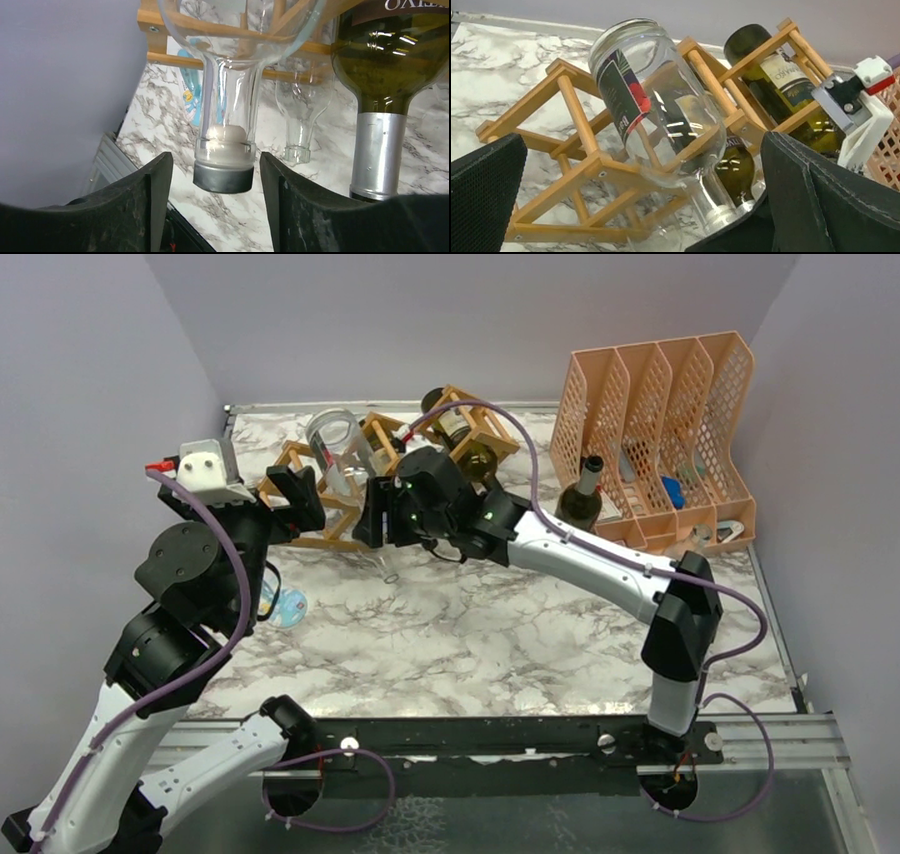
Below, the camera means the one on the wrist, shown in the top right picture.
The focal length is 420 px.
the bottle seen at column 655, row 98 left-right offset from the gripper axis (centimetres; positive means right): +0.2
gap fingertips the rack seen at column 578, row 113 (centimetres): 25.0
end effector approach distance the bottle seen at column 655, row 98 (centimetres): 15.2
